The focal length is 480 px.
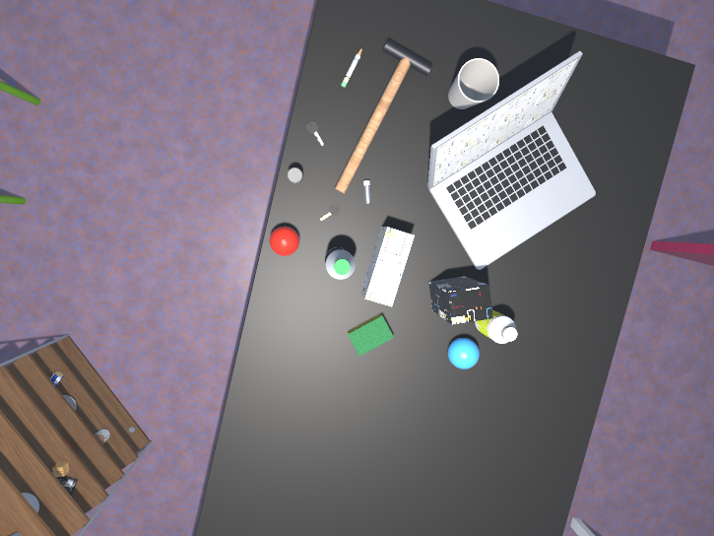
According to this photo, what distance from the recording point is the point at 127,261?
6.224ft

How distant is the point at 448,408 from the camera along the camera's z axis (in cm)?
113.6

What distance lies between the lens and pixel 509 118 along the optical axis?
96.5 centimetres

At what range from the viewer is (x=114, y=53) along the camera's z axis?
1.824 metres

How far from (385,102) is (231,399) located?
2.437 feet

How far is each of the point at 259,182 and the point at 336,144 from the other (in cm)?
92.4

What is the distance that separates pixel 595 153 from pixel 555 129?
116 mm

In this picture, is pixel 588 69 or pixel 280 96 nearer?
pixel 588 69

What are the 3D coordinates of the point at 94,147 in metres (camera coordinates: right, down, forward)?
(-1.012, -0.464, 1.848)

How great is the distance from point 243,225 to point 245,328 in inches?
36.31

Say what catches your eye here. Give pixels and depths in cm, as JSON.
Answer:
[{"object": "sponge", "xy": [370, 334], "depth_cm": 107.6}, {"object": "box", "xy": [461, 300], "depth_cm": 94.7}, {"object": "cup", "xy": [474, 84], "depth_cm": 105.1}, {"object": "ball", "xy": [463, 353], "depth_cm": 105.6}]

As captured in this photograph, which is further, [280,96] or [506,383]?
[280,96]

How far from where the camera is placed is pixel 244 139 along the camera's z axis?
189.3cm

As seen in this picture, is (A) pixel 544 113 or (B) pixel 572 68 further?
(A) pixel 544 113

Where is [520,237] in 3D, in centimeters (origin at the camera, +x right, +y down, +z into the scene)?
(37.6, -6.9, 110.1)

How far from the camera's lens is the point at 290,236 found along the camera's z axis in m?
1.012

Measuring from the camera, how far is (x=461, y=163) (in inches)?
40.74

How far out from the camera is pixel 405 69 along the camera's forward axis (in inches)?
40.68
